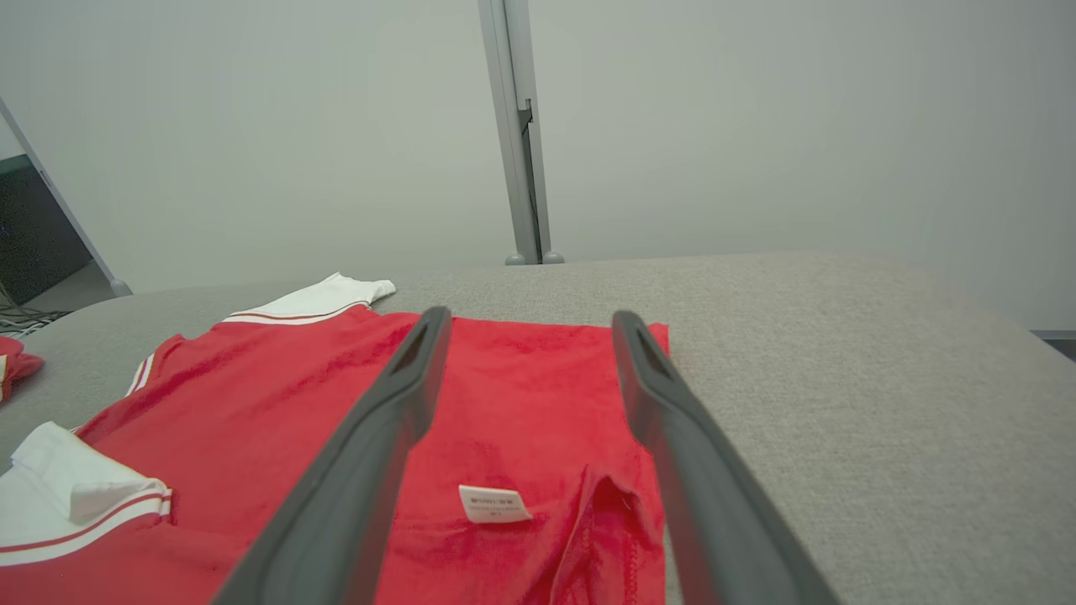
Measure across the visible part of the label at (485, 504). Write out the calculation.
Real size ≈ 2.6 cm
Edges: (462, 504), (524, 504)
Size in pixels = 524 - 462 = 62 px
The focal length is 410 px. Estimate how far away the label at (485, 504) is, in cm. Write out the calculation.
Distance from the camera = focal length × real size / size in pixels = 410 × 2.6 / 62 = 17.2 cm
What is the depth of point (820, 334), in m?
0.292
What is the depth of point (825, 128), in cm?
57.6
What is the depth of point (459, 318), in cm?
33.3
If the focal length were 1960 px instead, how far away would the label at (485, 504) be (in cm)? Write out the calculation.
Distance from the camera = focal length × real size / size in pixels = 1960 × 2.6 / 62 = 82.2 cm
